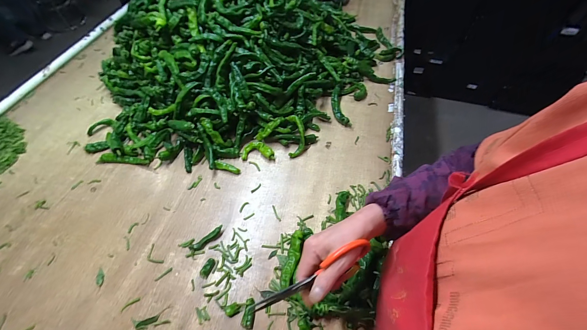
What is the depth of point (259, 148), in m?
0.668
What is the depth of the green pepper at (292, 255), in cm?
51.6
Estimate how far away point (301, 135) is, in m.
0.662
